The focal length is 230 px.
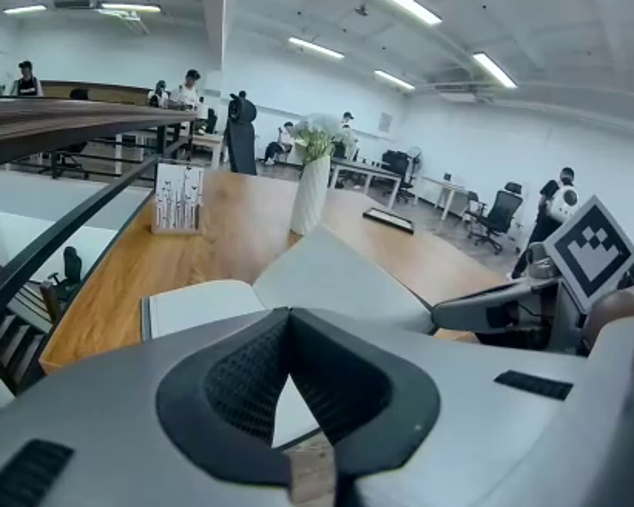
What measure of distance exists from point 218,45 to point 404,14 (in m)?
3.140

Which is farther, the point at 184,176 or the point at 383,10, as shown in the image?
the point at 383,10

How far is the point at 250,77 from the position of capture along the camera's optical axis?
4328 mm

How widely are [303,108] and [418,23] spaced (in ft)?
10.772

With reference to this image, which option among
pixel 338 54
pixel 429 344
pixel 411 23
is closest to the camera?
pixel 429 344

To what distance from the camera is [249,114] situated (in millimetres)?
1233

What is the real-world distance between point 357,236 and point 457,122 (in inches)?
259.00

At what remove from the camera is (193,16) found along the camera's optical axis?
2.748 meters

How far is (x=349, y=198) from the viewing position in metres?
1.130

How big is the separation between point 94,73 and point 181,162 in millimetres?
6327

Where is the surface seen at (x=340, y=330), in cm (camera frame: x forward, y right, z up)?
(9.4, 0.9, -3.1)

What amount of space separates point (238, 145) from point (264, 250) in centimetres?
98.9

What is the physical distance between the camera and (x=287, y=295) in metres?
0.306

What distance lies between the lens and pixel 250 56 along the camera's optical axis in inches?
160.42

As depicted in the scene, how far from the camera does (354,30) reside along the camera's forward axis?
11.140 ft

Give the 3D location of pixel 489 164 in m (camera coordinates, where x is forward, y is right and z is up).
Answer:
(4.680, 4.172, 1.883)

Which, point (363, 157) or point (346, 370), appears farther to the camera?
point (363, 157)

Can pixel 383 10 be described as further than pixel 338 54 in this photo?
No

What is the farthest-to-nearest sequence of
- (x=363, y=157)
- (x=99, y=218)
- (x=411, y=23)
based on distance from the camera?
(x=363, y=157)
(x=411, y=23)
(x=99, y=218)

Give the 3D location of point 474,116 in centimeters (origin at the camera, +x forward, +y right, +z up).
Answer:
(476.8, 416.9, 323.4)

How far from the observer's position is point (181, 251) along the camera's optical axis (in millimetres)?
368

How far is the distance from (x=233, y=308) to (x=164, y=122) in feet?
3.389

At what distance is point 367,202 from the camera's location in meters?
1.140
